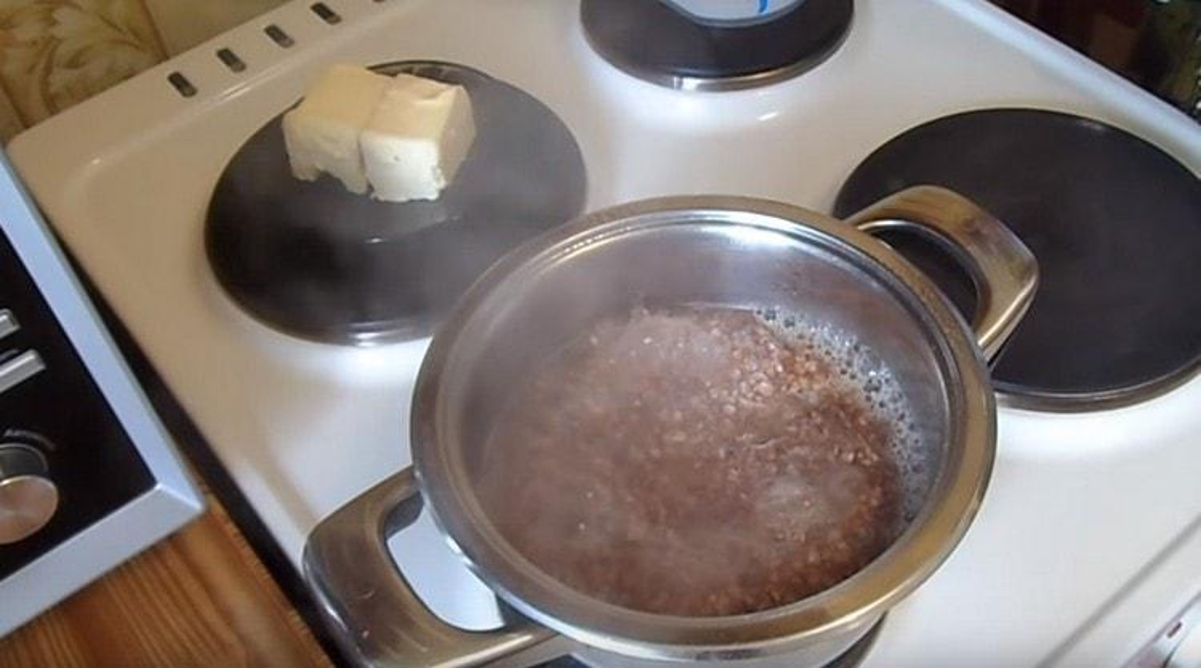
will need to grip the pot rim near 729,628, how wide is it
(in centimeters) To fit around the pot rim near 729,628, the fingers should spread 19.7 centimeters.
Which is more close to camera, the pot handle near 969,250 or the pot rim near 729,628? Of the two, the pot handle near 969,250 and the pot rim near 729,628, the one nearest the camera is the pot rim.
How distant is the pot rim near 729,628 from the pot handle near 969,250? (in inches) The vector from the pot handle near 969,250 to the pot rim near 729,628 has a length of 8.1 inches.
